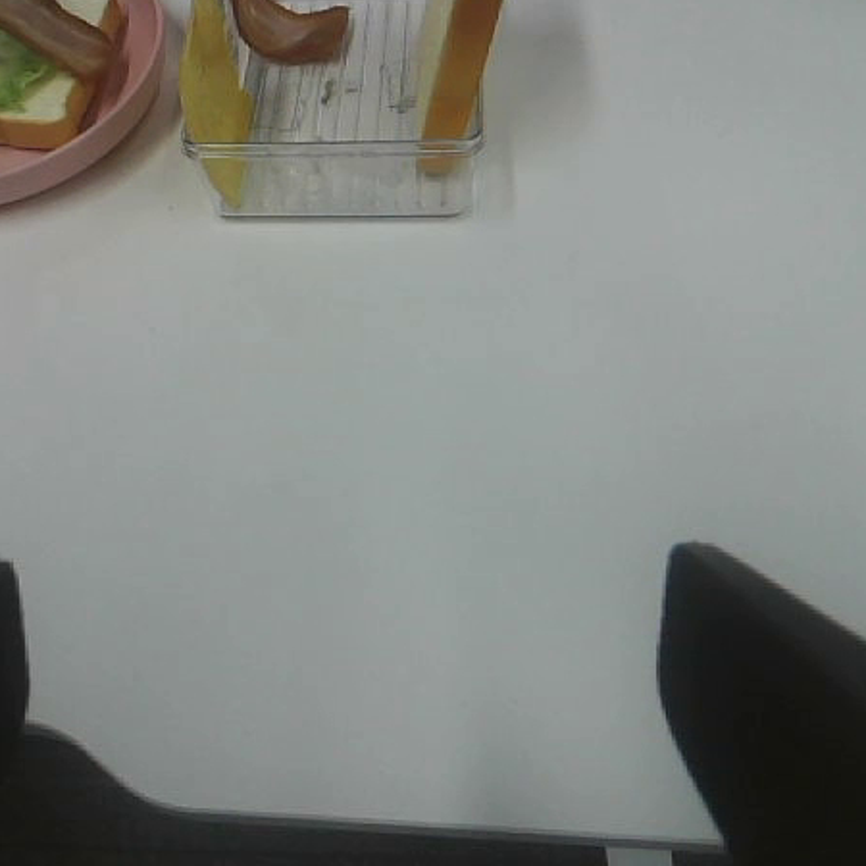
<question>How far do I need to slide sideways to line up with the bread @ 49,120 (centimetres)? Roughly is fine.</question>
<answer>With respect to the gripper tips, the lateral displacement of the bread @ 49,120 is 13 centimetres left.</answer>
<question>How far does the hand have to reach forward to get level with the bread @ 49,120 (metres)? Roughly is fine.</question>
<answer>In the gripper's forward direction, the gap from the tips to the bread @ 49,120 measures 0.38 metres.</answer>
